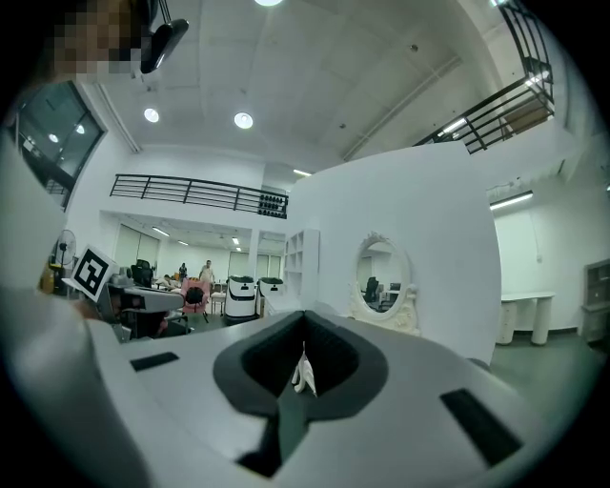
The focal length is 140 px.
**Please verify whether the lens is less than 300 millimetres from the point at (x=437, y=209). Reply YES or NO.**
NO

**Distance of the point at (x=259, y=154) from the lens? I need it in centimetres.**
422.9

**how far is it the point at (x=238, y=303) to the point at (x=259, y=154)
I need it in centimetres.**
445.8

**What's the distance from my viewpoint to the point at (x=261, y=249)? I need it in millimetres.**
5394

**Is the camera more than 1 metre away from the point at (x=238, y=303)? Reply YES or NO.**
YES

